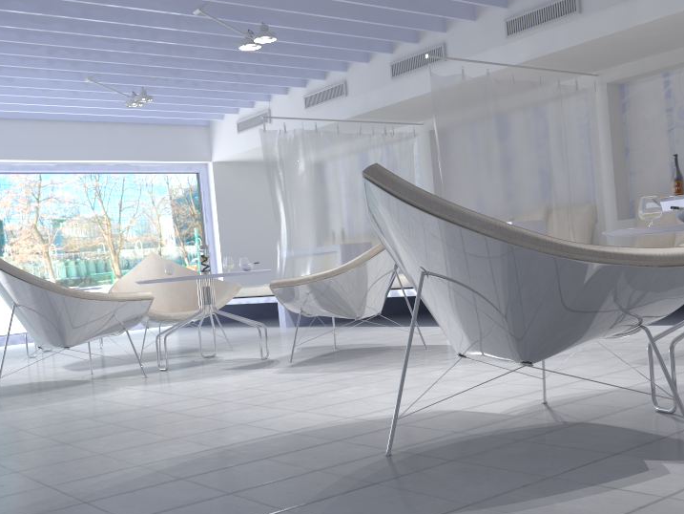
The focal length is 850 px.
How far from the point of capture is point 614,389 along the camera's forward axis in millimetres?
2883

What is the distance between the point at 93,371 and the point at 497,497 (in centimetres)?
404

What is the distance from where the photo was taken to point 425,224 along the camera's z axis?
2.09 m

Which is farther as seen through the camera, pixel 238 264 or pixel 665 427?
pixel 238 264

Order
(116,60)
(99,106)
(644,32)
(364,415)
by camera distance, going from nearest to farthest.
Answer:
(364,415), (644,32), (116,60), (99,106)

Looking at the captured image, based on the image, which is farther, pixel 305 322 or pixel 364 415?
pixel 305 322

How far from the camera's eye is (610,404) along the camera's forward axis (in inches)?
103

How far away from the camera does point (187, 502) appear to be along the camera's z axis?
74.5 inches

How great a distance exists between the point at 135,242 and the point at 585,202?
6874mm

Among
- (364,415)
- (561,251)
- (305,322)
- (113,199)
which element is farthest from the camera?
(113,199)

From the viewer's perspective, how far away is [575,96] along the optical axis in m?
7.22

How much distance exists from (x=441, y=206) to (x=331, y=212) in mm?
6279

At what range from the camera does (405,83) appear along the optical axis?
786cm

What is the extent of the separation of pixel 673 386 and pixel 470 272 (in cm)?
61

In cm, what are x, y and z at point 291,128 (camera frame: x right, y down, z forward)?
(-55, -140, 933)

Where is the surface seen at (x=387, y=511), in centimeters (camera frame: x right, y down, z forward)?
(9, 51, 168)

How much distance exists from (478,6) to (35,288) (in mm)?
4482

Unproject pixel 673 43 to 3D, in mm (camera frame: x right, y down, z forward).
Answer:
(2566, -1645, 6617)

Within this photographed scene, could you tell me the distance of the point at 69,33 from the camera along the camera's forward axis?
268 inches

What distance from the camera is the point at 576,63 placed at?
7.01 m

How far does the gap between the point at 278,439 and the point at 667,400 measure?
120 cm

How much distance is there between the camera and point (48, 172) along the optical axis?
9615mm

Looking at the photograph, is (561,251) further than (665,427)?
No
